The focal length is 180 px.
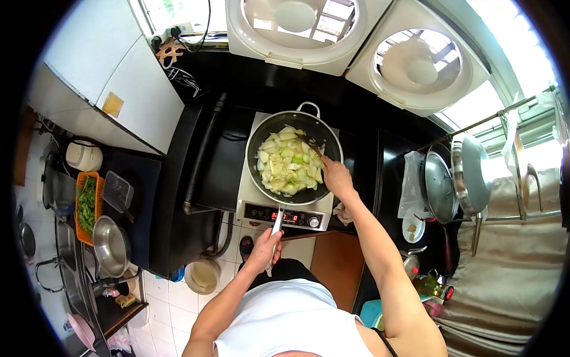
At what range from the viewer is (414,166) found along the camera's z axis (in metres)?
0.665

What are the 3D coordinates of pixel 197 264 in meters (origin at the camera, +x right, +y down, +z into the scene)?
(-0.712, 0.579, 1.102)

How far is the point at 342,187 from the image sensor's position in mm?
468

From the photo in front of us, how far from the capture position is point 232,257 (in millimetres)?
1280

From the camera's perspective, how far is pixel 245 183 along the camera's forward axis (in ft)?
2.090

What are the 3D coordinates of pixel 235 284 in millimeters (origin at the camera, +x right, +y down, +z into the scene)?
(-146, 245, 384)

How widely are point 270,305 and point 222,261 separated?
112.4 cm

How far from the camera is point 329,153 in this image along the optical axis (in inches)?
26.48

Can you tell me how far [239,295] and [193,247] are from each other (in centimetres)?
89.2

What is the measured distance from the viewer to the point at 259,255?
0.445 metres

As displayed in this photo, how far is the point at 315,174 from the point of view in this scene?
2.156 feet

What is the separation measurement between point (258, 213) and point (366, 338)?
0.539 meters

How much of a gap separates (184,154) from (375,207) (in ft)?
2.540

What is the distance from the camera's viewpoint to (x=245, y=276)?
1.328 ft

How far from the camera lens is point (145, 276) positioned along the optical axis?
3.568 feet

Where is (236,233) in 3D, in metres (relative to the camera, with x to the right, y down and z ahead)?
(-0.454, 0.379, 1.339)

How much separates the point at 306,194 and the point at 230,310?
0.458m

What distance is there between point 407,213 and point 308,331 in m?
0.672
